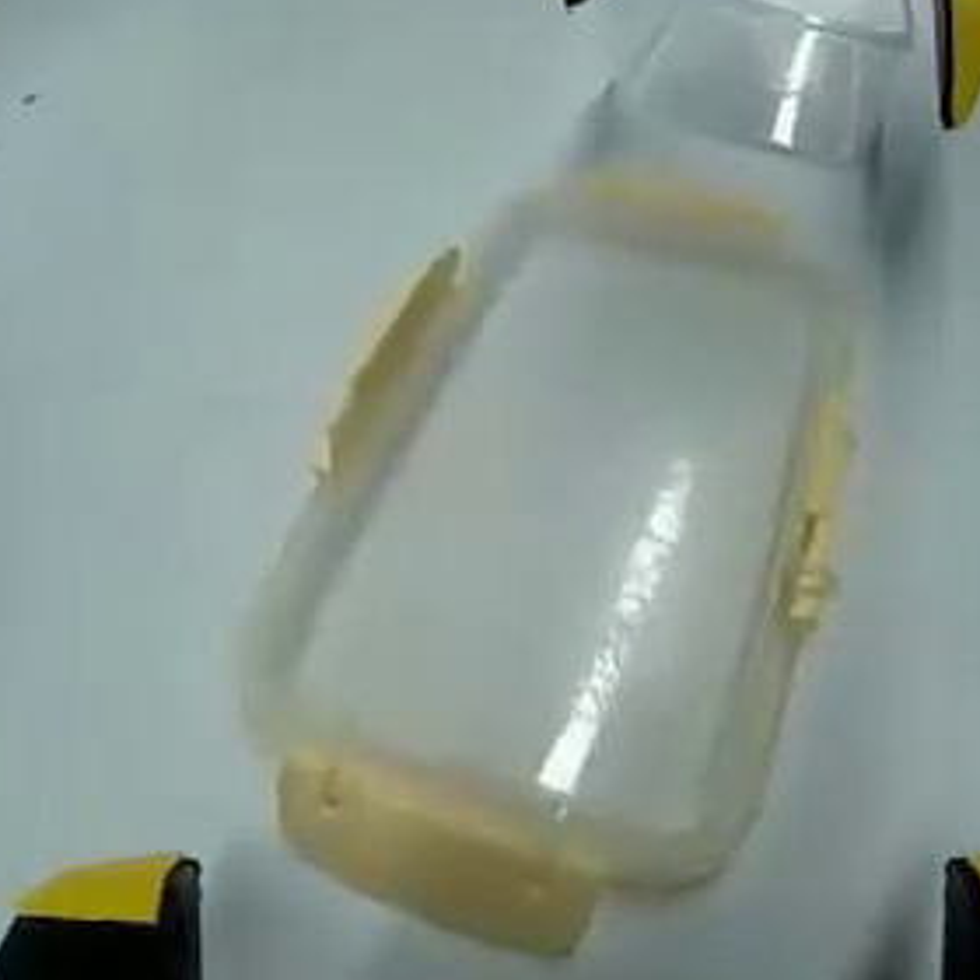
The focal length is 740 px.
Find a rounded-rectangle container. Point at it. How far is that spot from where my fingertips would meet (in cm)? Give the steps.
Where the fingertips would meet: pixel (589, 807), depth ≈ 12.4 cm
Rounded-rectangle container: pixel (540, 600), depth ≈ 15.8 cm
Ahead = object depth - fingertip depth = 15.8 - 12.4 = 3.4 cm
Right of the fingertips ≈ -1.1 cm
Down from the fingertips ≈ -3.3 cm
Total distance = √(ahead² + right² + down²) = √(3.4² + (-1.1)² + (-3.3)²) = 4.9 cm
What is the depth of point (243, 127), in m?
0.250
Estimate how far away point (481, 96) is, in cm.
26.0
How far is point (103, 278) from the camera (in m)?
0.206
